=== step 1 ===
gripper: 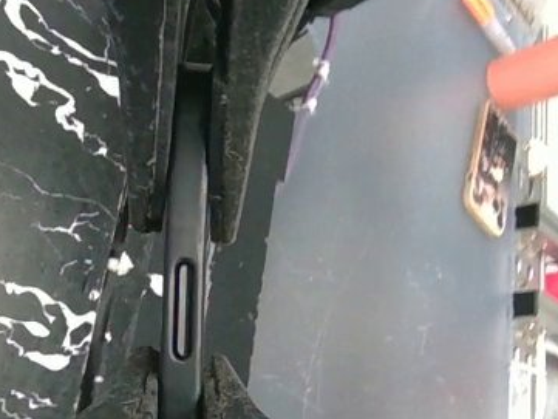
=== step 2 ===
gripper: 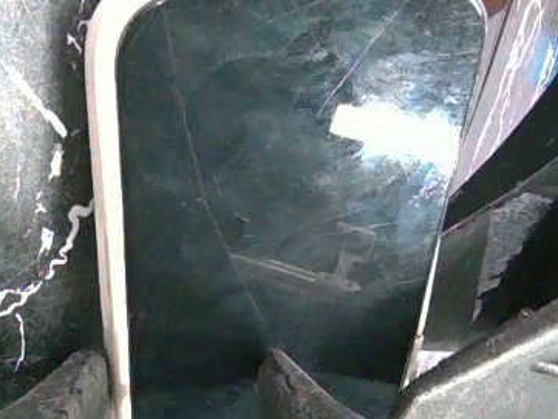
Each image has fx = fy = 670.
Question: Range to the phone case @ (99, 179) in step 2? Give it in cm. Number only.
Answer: 11.6

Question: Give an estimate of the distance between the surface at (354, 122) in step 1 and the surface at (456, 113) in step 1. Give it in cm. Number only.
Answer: 19.5

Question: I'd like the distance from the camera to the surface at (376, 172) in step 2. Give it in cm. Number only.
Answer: 13.9

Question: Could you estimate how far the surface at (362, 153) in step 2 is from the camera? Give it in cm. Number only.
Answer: 13.6

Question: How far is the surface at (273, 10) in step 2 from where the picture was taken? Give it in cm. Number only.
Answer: 11.6

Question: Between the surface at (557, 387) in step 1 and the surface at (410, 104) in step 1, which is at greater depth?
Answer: surface at (557, 387) in step 1

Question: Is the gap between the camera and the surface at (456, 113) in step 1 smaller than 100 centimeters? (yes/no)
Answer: yes

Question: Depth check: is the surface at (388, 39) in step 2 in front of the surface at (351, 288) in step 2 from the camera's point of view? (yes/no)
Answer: yes

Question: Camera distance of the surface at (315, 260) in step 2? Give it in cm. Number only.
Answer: 14.3

